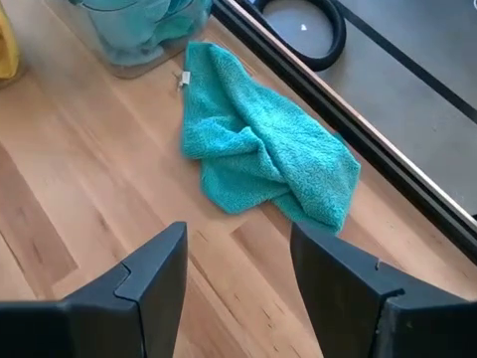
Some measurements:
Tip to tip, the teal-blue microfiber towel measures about 22.9 centimeters.
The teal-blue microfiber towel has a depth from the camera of 33.8 centimeters.
